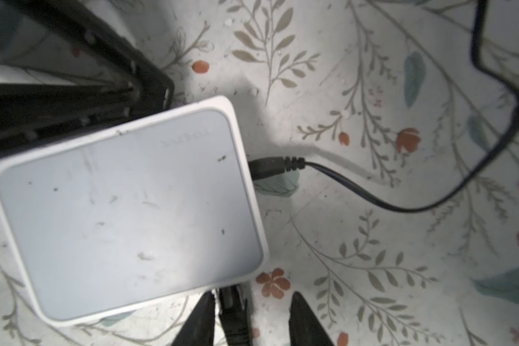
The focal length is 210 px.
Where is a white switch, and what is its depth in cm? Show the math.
Position in the image: (128, 208)
Endpoints: (12, 252), (252, 182)
Span in pixels = sqrt((252 - 12)**2 + (252 - 182)**2) = 250 px
Physical span ~ 10.4 cm
Distance from the camera = focal length * physical span / span in pixels = 210 * 10.4 / 250 = 8.7 cm
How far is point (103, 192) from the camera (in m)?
0.09
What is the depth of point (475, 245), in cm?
10.6
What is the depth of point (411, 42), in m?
0.10
